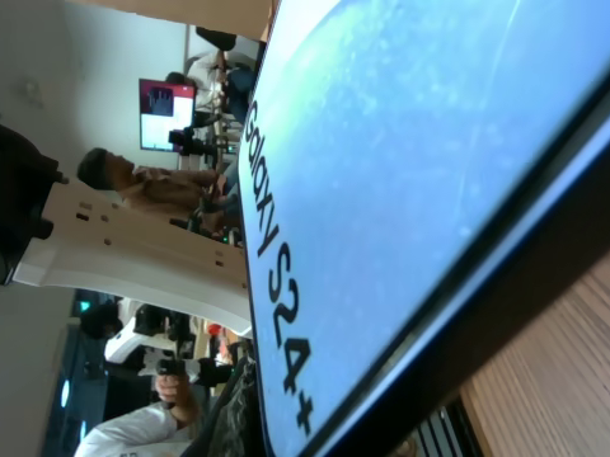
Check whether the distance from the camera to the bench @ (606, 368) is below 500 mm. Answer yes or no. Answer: Yes.
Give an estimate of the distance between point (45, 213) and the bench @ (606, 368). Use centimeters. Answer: 35.1 cm.
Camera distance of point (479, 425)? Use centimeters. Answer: 33.9 cm.
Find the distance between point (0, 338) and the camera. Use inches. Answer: 144.8 in.
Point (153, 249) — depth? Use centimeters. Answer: 28.7 cm.
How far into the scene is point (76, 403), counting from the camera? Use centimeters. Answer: 378.1 cm.
